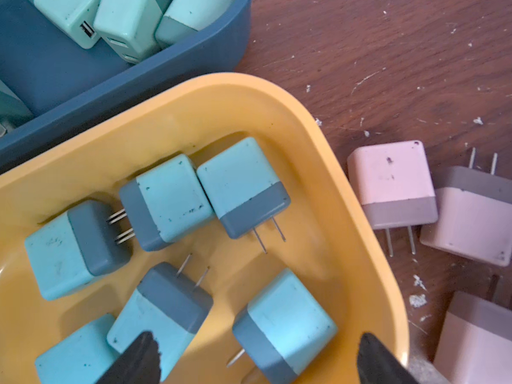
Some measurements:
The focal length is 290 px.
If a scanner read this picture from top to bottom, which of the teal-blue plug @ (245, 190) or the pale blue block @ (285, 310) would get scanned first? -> The teal-blue plug.
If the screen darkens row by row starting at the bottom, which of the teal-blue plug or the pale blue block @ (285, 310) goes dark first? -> The pale blue block.
